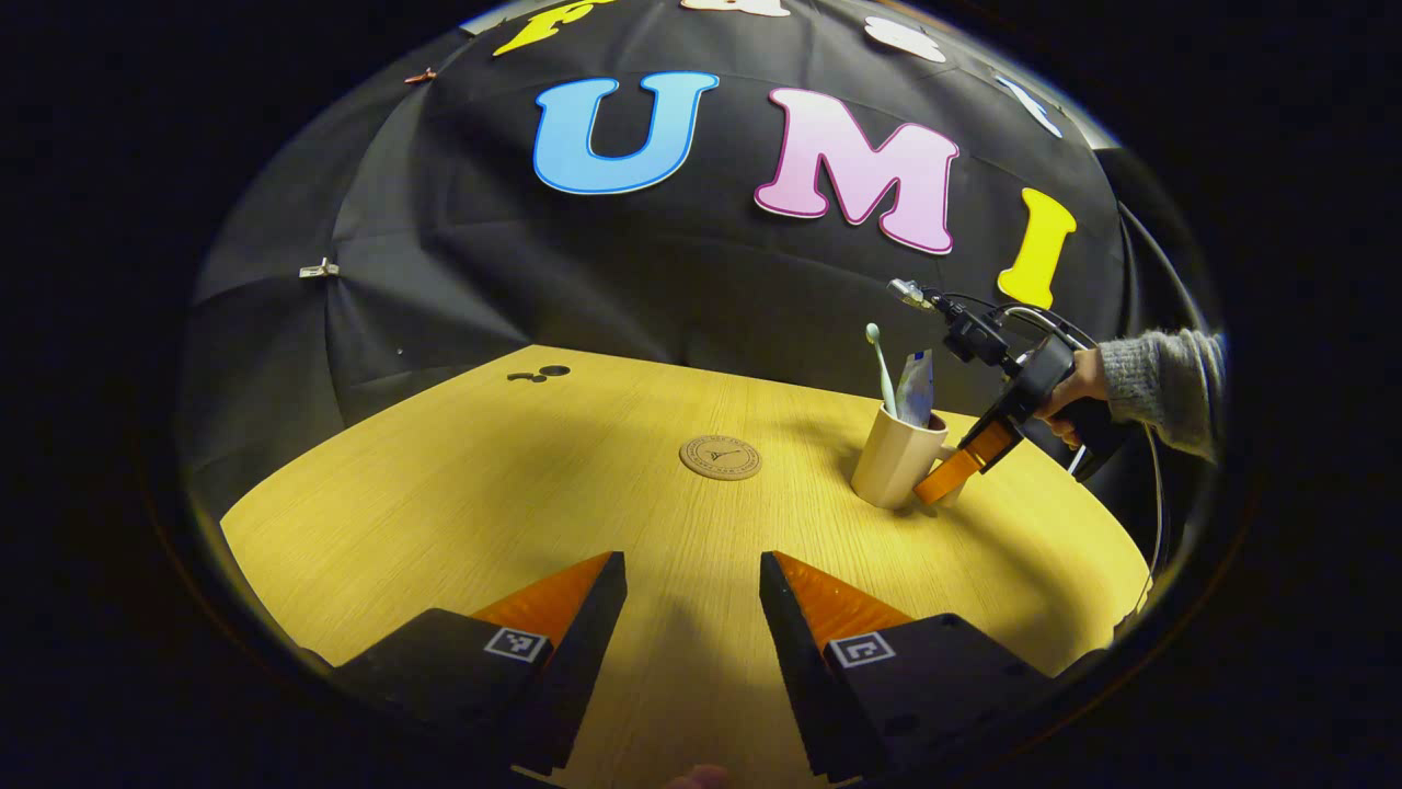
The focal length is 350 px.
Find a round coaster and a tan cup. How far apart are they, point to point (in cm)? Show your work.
Round coaster: pixel (717, 456), depth ≈ 38.1 cm
Tan cup: pixel (903, 450), depth ≈ 29.0 cm
Gap across the image ≈ 17.3 cm
Depth gap = 38.1 - 29.0 = 9.1 cm
Total distance = √(gap across the image² + depth gap²) = √(17.3² + 9.1²) = 19.5 cm
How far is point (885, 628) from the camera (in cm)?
7.8
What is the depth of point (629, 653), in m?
0.152
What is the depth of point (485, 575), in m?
0.182
